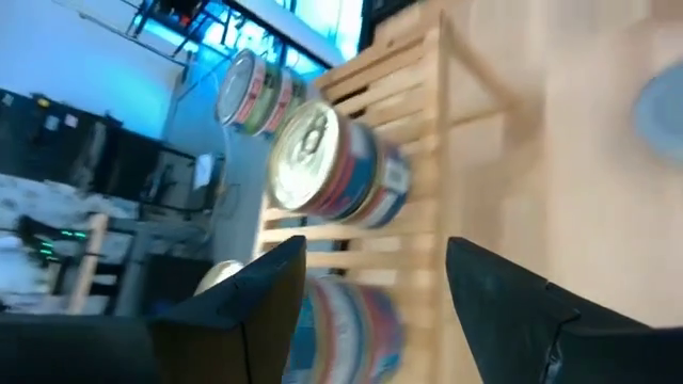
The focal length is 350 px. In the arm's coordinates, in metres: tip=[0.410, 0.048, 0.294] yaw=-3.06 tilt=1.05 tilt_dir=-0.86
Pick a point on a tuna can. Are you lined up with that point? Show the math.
Tuna can: at (323, 154)
Going straight down, the gripper lands at: (601, 315)
Offset right in the picture ≈ -0.083 m
Offset up in the picture ≈ 0.093 m
Picture right, in the arm's axes = (cos(yaw), sin(yaw)) = (cos(-3.06), sin(-3.06)) = (-0.997, -0.082)
Picture up, in the arm's axes = (-sin(yaw), cos(yaw)) = (0.082, -0.997)
Move = offset right × picture right + offset up × picture up = -0.083 × (-0.997, -0.082) + 0.093 × (0.082, -0.997) = (0.090, -0.086) m
Target = tip + move = (0.410, 0.048) + (0.090, -0.086) = (0.500, -0.038) m
Length of the move = √(0.090² + (-0.086)²) = 0.124 m
Lined up (within 0.02 m)? 0.124 ≥ 0.02, so no
